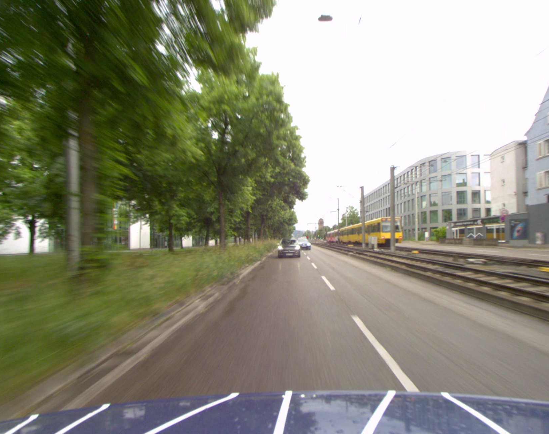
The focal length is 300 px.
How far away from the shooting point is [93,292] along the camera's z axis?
463cm

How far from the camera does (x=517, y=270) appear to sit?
39.4 ft

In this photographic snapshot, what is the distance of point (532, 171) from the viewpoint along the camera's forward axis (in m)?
30.5

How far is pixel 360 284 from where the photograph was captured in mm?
9798

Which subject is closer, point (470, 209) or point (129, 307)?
point (129, 307)

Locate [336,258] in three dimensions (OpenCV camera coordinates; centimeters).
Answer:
(443, 293, 2115)

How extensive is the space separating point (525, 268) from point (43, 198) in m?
22.1

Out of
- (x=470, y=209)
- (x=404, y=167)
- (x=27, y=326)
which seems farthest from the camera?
(x=470, y=209)

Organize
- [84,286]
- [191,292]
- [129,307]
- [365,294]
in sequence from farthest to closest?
[365,294]
[191,292]
[84,286]
[129,307]

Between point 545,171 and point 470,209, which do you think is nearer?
point 545,171

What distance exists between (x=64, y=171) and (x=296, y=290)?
8.91 metres

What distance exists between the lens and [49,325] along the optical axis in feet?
11.9

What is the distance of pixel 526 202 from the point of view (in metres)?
36.4

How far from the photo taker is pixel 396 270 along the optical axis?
1211cm

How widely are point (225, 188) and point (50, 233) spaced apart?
17.7m

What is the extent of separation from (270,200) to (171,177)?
14.7m

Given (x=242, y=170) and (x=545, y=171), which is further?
(x=545, y=171)

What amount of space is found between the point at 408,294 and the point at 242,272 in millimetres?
7512

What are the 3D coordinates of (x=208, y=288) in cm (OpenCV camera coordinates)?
(-188, 211, 889)

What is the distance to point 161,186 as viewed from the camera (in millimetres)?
17736

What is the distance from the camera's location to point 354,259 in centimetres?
1919

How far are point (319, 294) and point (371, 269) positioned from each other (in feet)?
21.6

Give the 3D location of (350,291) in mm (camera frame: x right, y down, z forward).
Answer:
(2230, 2185, 8608)
